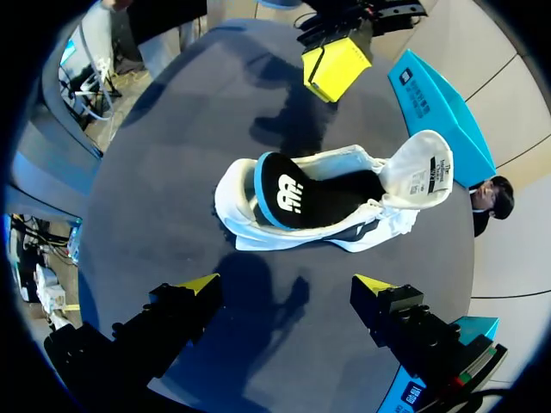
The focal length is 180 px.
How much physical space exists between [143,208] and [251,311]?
21.0 cm

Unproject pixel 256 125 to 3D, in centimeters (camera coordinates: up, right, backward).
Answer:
(14.0, -5.0, -26.6)

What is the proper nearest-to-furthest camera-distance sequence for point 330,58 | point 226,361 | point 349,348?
point 330,58
point 226,361
point 349,348

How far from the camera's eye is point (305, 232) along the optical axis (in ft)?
0.491

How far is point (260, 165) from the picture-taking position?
0.104m

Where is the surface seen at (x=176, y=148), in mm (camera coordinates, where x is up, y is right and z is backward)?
(99, -173, -232)

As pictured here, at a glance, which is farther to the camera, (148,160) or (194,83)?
(194,83)

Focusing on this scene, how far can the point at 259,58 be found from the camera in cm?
31.9

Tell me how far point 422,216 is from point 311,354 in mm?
320

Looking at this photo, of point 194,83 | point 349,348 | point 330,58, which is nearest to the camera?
point 330,58

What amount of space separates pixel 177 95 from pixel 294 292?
0.409 metres

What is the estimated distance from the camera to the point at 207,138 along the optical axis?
0.246m

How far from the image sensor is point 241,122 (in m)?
0.263

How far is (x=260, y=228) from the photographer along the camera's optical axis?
0.468 ft

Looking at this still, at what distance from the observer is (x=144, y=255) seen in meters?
0.189

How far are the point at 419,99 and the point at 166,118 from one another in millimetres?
557

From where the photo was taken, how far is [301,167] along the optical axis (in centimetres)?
17.2

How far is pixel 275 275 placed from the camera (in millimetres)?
219

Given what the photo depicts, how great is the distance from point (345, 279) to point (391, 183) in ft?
0.473

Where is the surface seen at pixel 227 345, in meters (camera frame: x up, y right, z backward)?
(-0.178, -0.079, -0.183)

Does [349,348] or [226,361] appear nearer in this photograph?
[226,361]

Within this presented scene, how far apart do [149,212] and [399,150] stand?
316mm
